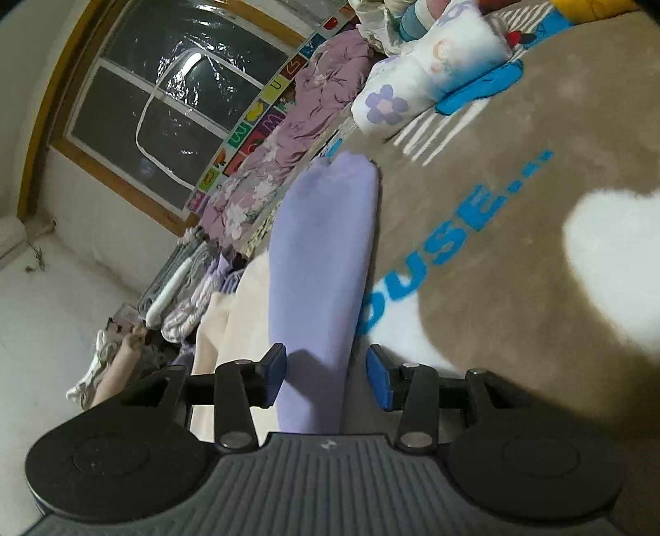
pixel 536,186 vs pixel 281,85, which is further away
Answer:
pixel 281,85
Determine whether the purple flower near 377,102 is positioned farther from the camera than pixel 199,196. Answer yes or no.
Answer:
No
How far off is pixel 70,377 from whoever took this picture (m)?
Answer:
1.36
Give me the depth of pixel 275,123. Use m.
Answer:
1.57
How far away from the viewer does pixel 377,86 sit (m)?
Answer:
0.29
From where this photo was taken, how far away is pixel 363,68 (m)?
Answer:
1.06
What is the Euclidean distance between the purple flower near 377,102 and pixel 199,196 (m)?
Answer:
1.76
